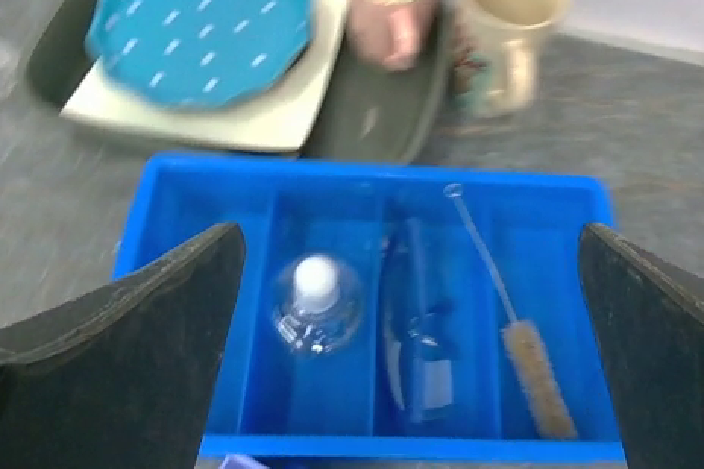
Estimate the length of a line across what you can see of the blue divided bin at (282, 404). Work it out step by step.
Physical span ≈ 19.4 cm
Edge pixels: (367, 457), (373, 167)
Apparent span = √((373 - 367)² + (457 - 167)²) = 290 px
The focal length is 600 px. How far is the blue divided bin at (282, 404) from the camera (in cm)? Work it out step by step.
Depth = focal length · physical span / apparent span = 600 · 19.4 / 290 = 40.1 cm
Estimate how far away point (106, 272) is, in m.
0.471
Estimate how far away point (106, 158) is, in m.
0.525
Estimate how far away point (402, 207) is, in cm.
48.2
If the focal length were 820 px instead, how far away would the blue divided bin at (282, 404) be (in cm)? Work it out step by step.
Depth = focal length · physical span / apparent span = 820 · 19.4 / 290 = 54.9 cm
